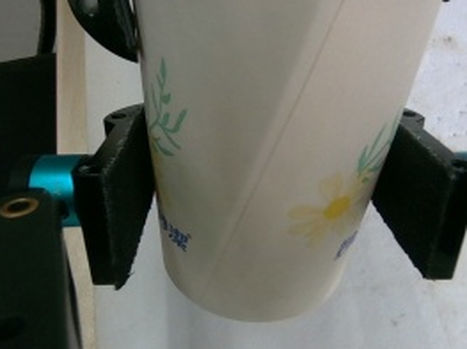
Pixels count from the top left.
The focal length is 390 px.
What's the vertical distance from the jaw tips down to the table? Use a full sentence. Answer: The fingertips are 6.5 centimeters off the table.
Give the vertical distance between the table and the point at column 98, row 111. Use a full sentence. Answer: The point at column 98, row 111 is 0.0 centimeters above the table.
